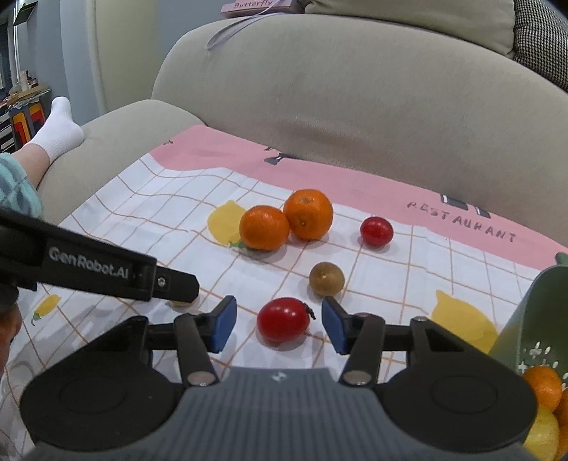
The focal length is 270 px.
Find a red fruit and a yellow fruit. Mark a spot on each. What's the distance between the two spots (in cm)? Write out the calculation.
Red fruit: at (283, 321), depth ≈ 16.3 cm
Yellow fruit: at (223, 221), depth ≈ 27.0 cm
Offset across the image ≈ 9.2 cm
Depth offset = 27.0 − 16.3 = 10.7 cm
Distance = √(offset across the image² + depth offset²) = √(9.2² + 10.7²) = 14.1 cm
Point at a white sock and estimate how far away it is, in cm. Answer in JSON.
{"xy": [67, 132], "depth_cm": 33.7}
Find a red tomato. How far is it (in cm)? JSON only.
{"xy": [377, 232], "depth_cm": 23.4}
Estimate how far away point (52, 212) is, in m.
0.272
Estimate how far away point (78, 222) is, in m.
0.294
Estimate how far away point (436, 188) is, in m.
0.343
